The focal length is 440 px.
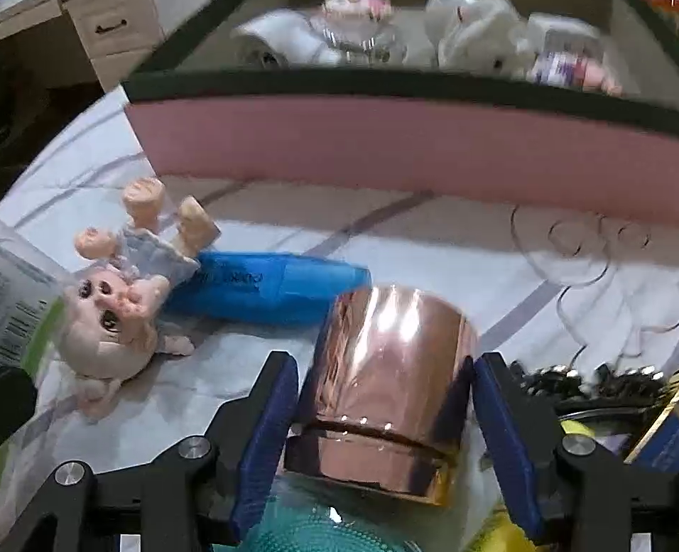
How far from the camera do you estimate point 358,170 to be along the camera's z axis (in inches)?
7.10

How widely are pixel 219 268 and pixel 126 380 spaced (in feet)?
0.181

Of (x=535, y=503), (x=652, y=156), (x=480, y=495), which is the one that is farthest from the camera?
(x=652, y=156)

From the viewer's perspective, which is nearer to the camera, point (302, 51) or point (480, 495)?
point (480, 495)

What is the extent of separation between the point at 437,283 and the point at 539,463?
0.091 m

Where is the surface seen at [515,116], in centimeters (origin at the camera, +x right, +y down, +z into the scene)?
(6.2, -5.7, 14.0)

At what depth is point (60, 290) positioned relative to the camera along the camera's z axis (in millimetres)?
113

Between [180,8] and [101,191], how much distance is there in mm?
983

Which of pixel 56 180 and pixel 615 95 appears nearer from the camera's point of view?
pixel 615 95

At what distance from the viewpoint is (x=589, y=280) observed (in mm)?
145

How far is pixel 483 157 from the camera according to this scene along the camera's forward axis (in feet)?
0.518

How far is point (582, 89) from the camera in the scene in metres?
0.124

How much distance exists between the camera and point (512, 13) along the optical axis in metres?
0.183

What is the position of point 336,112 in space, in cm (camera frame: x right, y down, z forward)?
(-0.2, -6.2, 15.9)

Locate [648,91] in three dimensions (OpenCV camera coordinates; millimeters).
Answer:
(181, -109, 194)

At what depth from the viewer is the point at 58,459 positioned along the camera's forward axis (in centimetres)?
12.7

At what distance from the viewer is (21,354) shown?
10.3 cm

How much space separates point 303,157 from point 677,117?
6.02 inches

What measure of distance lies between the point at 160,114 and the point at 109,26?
102.2 centimetres

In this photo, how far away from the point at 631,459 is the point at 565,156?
111mm

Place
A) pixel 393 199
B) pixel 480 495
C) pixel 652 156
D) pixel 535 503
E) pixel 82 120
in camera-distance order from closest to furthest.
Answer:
pixel 535 503
pixel 480 495
pixel 652 156
pixel 393 199
pixel 82 120

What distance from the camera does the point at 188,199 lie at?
13.9cm

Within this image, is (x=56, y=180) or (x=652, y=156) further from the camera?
(x=56, y=180)
